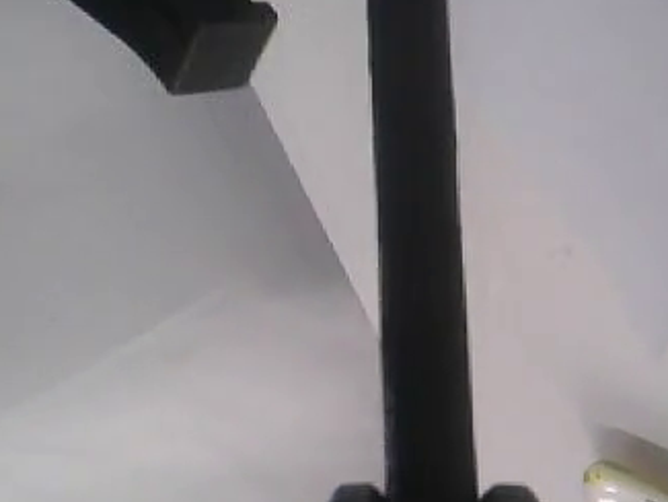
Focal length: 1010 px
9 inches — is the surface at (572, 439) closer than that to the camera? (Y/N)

N

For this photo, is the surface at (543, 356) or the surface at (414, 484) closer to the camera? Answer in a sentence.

That's the surface at (414, 484).

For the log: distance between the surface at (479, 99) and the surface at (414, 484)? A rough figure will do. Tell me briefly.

9 inches

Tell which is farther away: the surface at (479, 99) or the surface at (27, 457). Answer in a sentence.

The surface at (27, 457) lies farther out.

